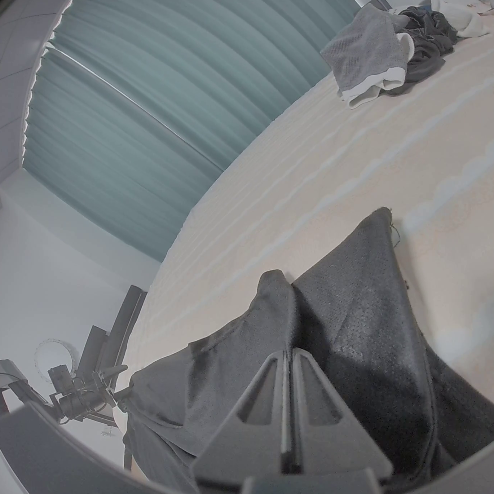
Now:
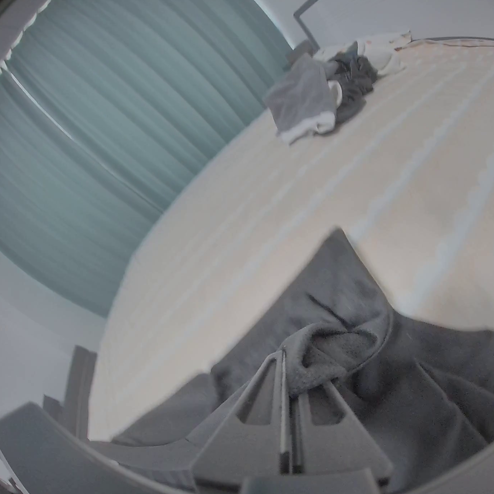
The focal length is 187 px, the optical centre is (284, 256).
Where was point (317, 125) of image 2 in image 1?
[384, 82]
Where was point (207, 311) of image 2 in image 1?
[232, 280]
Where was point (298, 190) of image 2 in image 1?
[351, 156]
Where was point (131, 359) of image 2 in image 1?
[168, 308]
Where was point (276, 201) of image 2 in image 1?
[324, 168]
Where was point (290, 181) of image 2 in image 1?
[344, 145]
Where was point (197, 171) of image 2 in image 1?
[259, 132]
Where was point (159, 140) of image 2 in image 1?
[221, 100]
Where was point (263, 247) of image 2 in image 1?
[298, 220]
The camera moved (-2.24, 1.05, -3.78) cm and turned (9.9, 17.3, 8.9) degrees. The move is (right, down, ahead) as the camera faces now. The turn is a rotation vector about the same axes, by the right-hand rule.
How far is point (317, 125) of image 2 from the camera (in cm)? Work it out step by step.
In image 1: (384, 82)
Lens distortion: too large to triangulate
Depth by eye ≈ 30.5 cm
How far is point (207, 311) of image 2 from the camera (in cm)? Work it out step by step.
In image 1: (232, 280)
Lens distortion: too large to triangulate
Depth by eye ≈ 24.1 cm
